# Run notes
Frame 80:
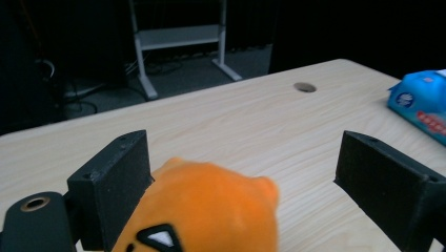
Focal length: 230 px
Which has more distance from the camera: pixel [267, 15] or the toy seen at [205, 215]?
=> Pixel [267, 15].
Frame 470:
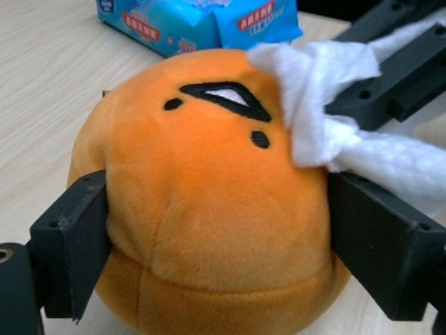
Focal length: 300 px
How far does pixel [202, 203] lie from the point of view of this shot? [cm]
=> 7cm.
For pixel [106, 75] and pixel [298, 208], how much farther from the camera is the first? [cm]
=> 20cm.
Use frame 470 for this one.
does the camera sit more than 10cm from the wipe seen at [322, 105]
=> No.
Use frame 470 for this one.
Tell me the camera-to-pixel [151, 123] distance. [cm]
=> 8cm.
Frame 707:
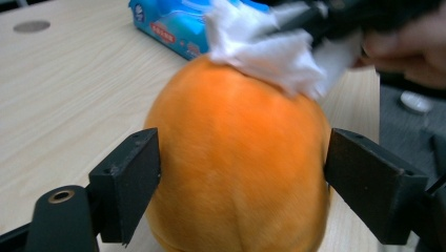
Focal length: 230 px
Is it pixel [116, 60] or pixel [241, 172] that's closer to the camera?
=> Pixel [241, 172].
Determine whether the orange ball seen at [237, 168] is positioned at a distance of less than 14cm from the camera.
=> Yes.
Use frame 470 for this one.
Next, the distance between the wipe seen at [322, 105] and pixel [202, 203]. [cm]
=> 4cm.
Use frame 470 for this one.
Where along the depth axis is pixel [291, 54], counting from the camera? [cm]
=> 8cm.
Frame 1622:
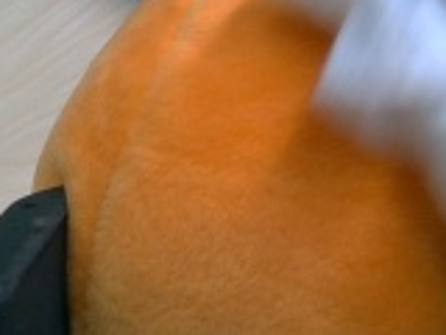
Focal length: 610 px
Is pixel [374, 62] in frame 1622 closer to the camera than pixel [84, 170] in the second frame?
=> Yes.
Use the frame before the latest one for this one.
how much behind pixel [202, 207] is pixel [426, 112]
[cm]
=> 124cm.
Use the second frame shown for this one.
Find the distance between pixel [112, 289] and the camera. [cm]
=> 8cm.
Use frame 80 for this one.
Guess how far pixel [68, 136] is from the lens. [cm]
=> 34cm.
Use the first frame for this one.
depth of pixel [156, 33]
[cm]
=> 185cm.
